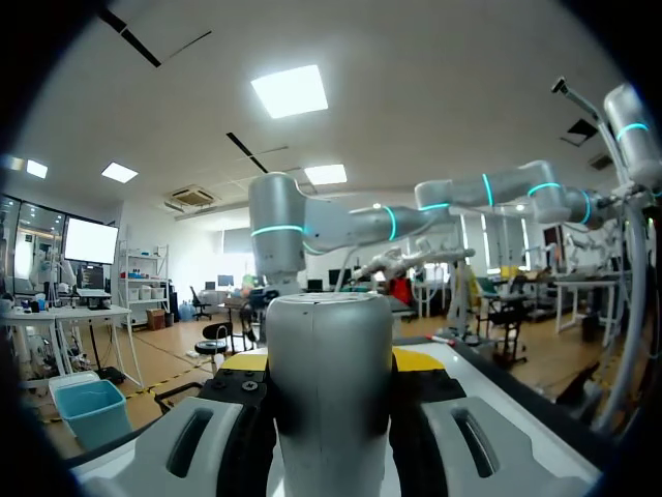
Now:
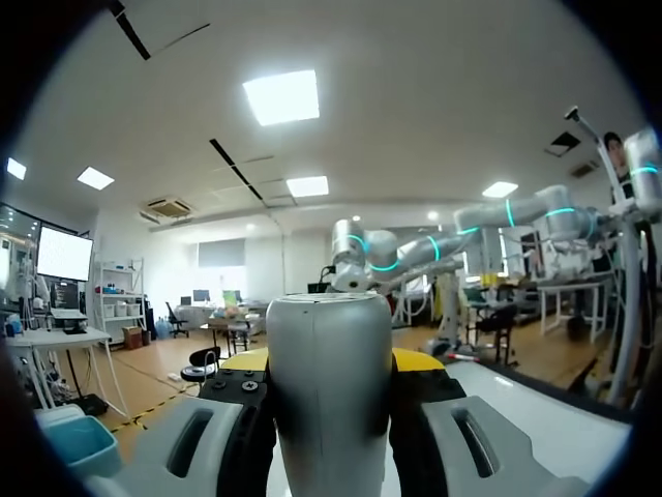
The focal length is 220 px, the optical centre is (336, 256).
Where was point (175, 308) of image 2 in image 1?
[199, 292]
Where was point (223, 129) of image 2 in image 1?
[237, 123]
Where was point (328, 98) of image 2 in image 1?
[334, 90]
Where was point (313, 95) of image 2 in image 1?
[320, 88]
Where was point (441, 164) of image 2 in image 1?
[456, 151]
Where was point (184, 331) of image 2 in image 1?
[207, 315]
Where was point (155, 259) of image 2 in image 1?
[180, 246]
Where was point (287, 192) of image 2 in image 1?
[306, 180]
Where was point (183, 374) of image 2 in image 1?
[197, 347]
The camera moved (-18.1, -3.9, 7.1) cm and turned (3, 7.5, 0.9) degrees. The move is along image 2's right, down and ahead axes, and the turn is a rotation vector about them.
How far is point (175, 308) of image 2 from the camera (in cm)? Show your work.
In image 1: (199, 292)
Lens distortion: too large to triangulate
Depth ≈ 426.3 cm
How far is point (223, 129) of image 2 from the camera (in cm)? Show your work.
In image 1: (237, 123)
Lens distortion: too large to triangulate
Depth ≈ 173.4 cm
